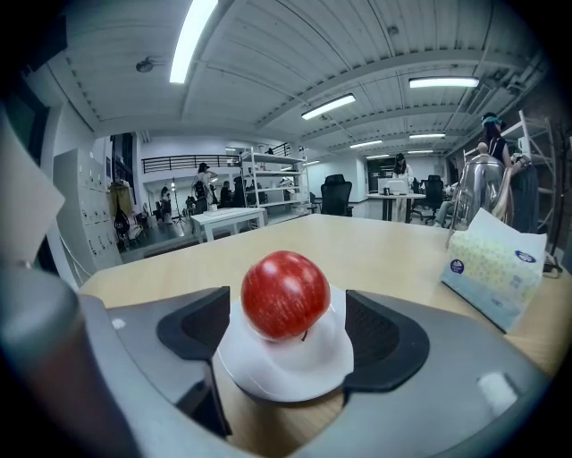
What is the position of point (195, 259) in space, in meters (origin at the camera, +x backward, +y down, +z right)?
(-0.311, 0.093, -0.242)

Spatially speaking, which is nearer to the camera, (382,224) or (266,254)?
(266,254)

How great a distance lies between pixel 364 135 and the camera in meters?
4.043

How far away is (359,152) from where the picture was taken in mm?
4549

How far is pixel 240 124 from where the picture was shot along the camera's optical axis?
2.864 meters

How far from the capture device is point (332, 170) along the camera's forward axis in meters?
4.982

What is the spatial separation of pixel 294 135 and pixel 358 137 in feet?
8.049

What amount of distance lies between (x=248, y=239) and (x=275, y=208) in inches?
172.60

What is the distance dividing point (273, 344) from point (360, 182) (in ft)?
18.553

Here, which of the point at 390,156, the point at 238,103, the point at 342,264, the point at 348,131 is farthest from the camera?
the point at 390,156

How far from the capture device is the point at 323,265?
0.243 meters

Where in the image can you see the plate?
[287, 368]

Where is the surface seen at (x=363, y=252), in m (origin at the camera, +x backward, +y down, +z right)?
(-0.264, 0.060, 0.163)

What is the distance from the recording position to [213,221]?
95.7cm

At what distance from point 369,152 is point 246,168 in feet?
15.775

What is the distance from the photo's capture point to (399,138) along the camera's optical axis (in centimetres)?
351.9

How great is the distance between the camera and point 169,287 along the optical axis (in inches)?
7.75

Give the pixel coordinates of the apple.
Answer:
[284, 294]

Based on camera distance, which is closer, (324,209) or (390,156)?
(324,209)
